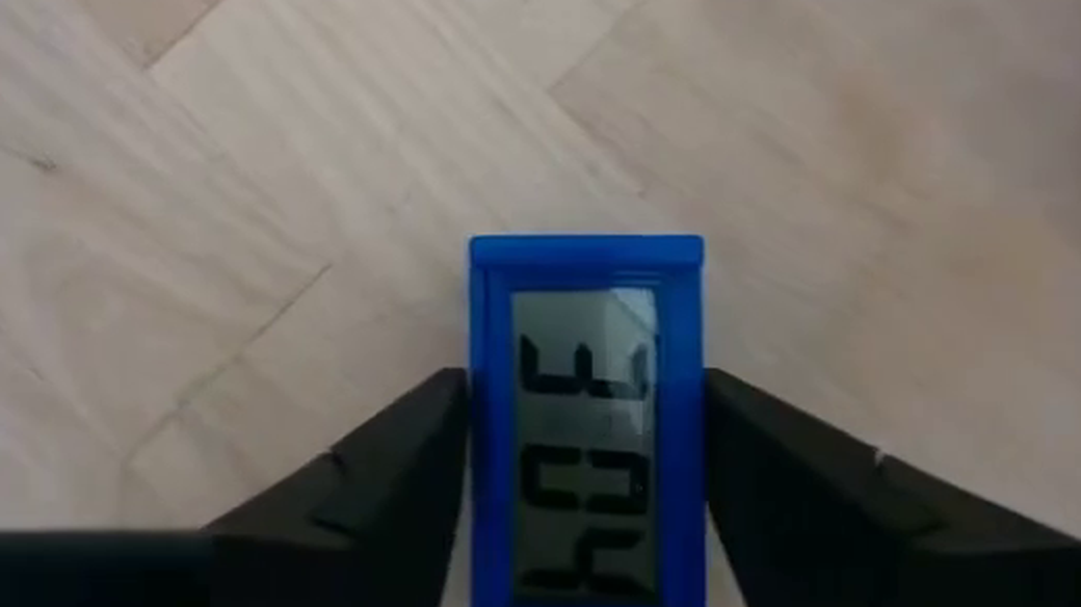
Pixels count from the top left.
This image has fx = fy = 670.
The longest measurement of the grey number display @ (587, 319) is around 4.4 centimeters.
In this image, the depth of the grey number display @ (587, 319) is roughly 9.7 centimeters.
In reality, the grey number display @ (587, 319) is 2.0 centimeters wide.
